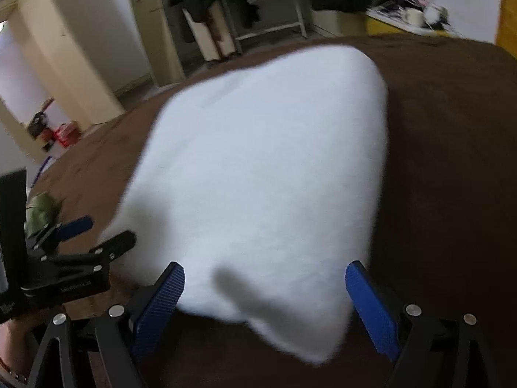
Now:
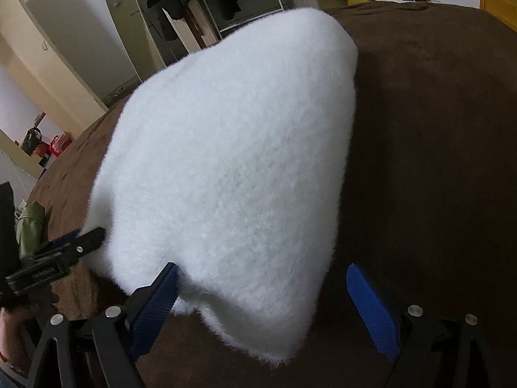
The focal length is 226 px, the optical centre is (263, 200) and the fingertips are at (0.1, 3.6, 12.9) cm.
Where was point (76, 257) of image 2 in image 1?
[108, 264]
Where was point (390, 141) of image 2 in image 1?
[409, 181]
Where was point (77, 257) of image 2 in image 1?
[109, 262]
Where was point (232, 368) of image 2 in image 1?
[262, 371]
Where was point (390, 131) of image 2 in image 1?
[409, 171]
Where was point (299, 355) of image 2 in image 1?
[338, 356]
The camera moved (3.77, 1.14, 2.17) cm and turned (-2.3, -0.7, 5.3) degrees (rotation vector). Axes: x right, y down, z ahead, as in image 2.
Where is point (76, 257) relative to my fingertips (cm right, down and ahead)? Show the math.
Match in image 1: (108, 264)
Lens distortion: too large to triangulate
Estimated depth ≈ 14.9 cm
Right of the camera ≈ -17.3 cm
Down from the camera ≈ 5.3 cm
Offset = (right, down, depth) - fingertips = (-17.3, 5.3, 14.9) - (0.1, 3.6, 12.9) = (-17.4, 1.7, 2.0) cm
Between the fingers? no
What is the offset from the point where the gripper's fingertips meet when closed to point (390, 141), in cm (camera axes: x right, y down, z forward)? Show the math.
Match in image 1: (409, 181)
Lens distortion: too large to triangulate
Estimated depth ≈ 18.0 cm
Right of the camera ≈ 11.7 cm
Down from the camera ≈ -5.4 cm
Offset = (right, down, depth) - fingertips = (11.7, -5.4, 18.0) - (0.1, 3.6, 12.9) = (11.6, -9.0, 5.1) cm
Between the fingers? no
